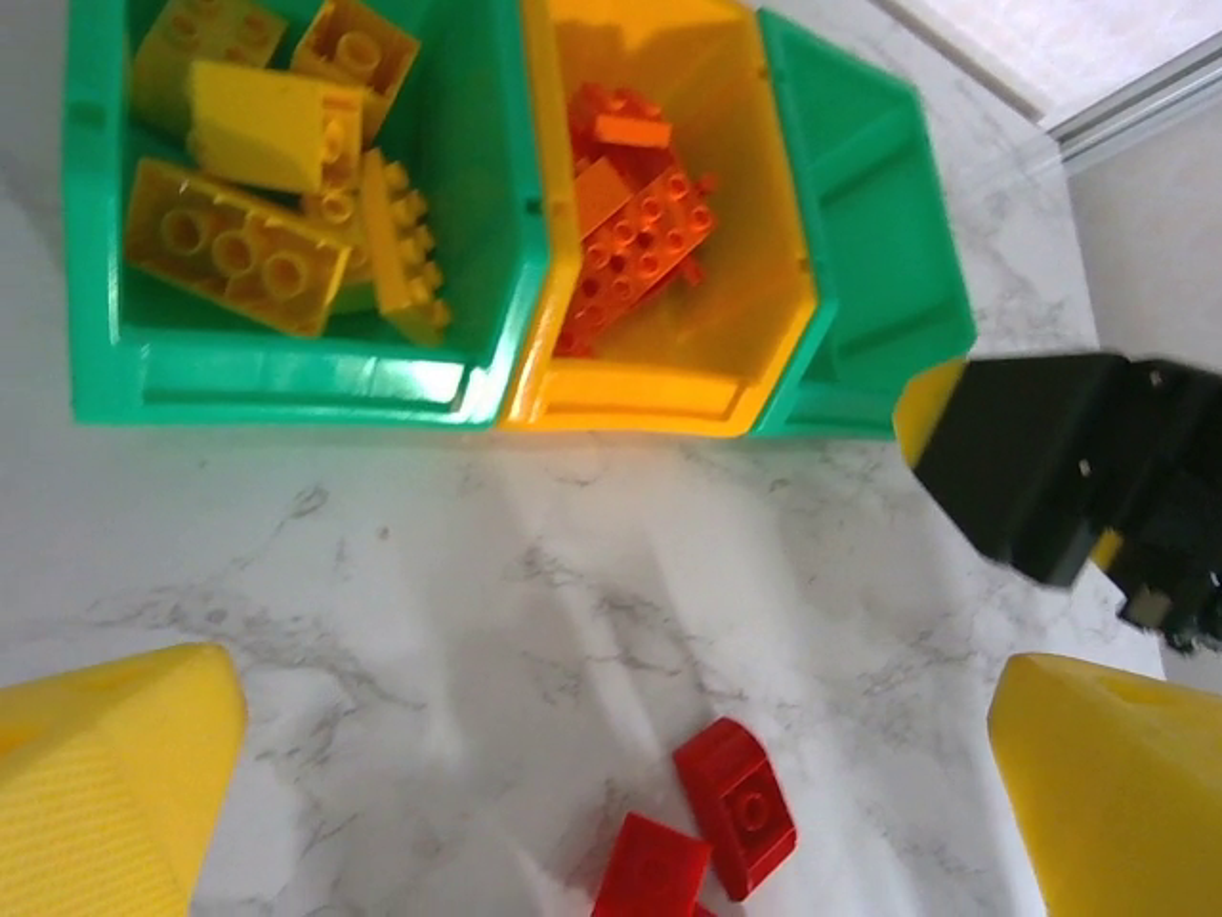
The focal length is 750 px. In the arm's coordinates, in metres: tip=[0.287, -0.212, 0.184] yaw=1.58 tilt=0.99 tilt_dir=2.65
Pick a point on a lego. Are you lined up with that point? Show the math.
Lego: pixel (197, 234)
Spot straight below the gripper: (289, 686)
Error right in the image ≈ -0.050 m
Error up in the image ≈ 0.128 m
Image right, in the arm's axes = (cos(yaw), sin(yaw)) = (cos(1.58), sin(1.58)) = (-0.009, 1.000)
Image up, in the arm's axes = (-sin(yaw), cos(yaw)) = (-1.000, -0.009)
Move = error right · image right + error up · image up = -0.050 · (-0.009, 1.000) + 0.128 · (-1.000, -0.009) = (-0.128, -0.051) m
New position = tip + move = (0.287, -0.212) + (-0.128, -0.051) = (0.159, -0.263) m
Distance to move = √((-0.128)² + (-0.051)²) = 0.138 m
Lined up (within 0.02 m)? 0.138 ≥ 0.02, so no
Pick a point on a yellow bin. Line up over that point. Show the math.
Yellow bin: pixel (728, 358)
Spot straight below the gripper: (289, 686)
Error right in the image ≈ 0.152 m
Error up in the image ≈ 0.138 m
Image right, in the arm's axes = (cos(yaw), sin(yaw)) = (cos(1.58), sin(1.58)) = (-0.009, 1.000)
Image up, in the arm's axes = (-sin(yaw), cos(yaw)) = (-1.000, -0.009)
Move = error right · image right + error up · image up = 0.152 · (-0.009, 1.000) + 0.138 · (-1.000, -0.009) = (-0.139, 0.151) m
New position = tip + move = (0.287, -0.212) + (-0.139, 0.151) = (0.148, -0.061) m
Distance to move = √((-0.139)² + 0.151²) = 0.205 m
Already lined up (within 0.02 m)? 0.205 ≥ 0.02, so no
